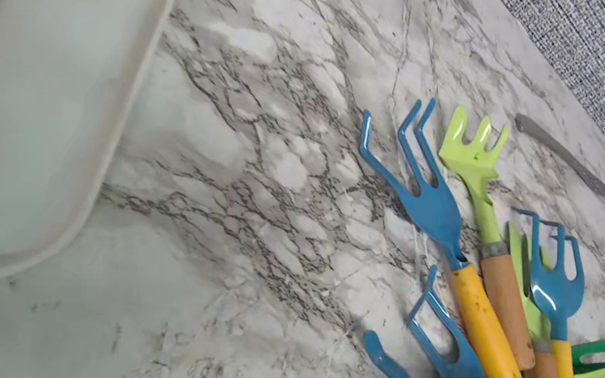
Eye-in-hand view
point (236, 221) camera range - 19.6 centimetres.
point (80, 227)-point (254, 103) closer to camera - Point (80, 227).
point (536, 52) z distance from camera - 46.1 centimetres.
